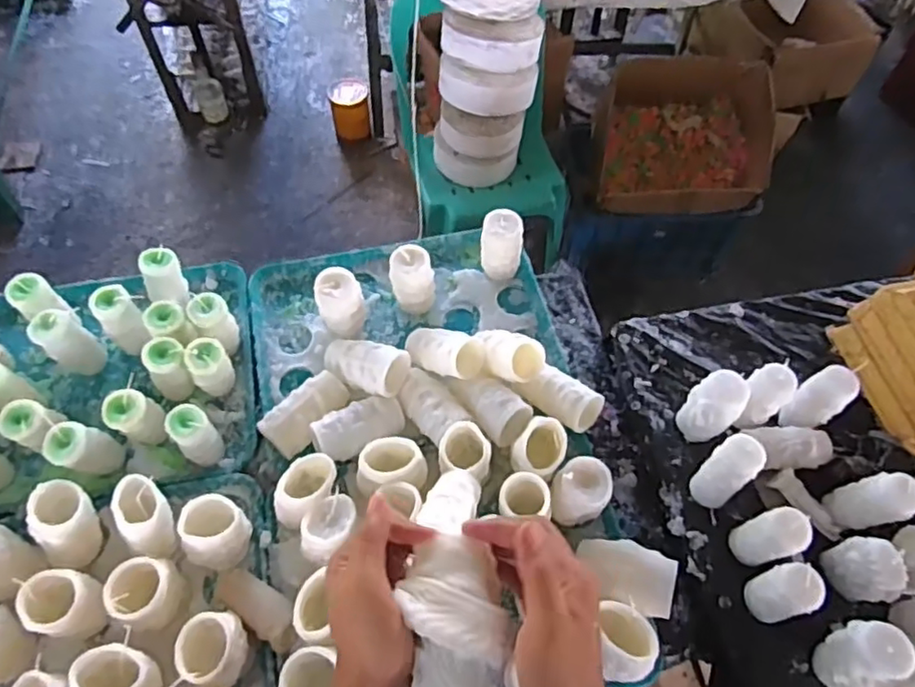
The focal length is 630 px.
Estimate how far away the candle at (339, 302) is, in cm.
92.1
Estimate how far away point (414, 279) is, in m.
0.921
